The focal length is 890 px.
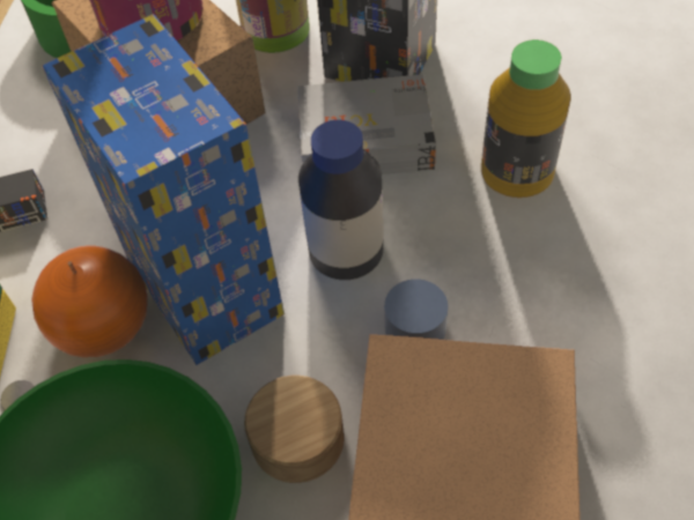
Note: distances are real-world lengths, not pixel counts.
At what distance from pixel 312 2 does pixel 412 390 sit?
38.6 centimetres

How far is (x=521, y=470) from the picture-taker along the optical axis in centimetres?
45.7

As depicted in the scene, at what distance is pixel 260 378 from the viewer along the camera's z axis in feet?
1.778

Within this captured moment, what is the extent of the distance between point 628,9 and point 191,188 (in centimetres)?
44.2

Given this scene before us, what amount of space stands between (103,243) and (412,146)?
0.729 feet

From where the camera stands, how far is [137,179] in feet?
1.334

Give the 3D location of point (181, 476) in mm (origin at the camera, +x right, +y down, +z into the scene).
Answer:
(-95, 124, 503)

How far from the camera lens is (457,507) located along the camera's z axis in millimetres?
447

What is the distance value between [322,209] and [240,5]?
0.788 feet

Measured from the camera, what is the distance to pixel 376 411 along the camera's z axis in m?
0.479

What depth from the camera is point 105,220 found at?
0.619 metres

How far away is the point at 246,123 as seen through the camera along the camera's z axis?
662 mm

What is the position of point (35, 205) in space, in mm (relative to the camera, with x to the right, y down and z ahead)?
(-214, -38, 605)

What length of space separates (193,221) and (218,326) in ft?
0.330

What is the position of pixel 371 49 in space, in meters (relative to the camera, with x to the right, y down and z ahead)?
(0.018, -0.152, 0.643)

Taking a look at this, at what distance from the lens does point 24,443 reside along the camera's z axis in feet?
1.636

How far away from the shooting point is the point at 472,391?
48.3cm
